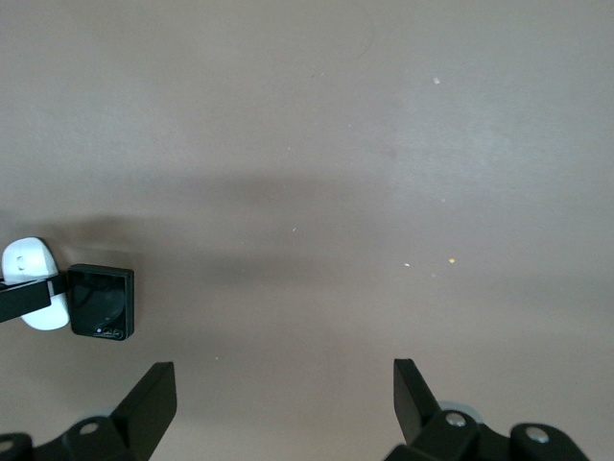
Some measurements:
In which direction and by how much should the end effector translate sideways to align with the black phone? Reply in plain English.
For the black phone: 223 mm left.
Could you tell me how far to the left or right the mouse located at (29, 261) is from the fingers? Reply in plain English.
About 308 mm left, I think.
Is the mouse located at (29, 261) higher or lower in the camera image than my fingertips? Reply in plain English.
The mouse located at (29, 261) is higher in the camera image.
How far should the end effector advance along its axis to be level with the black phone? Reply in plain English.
Around 254 mm forward.
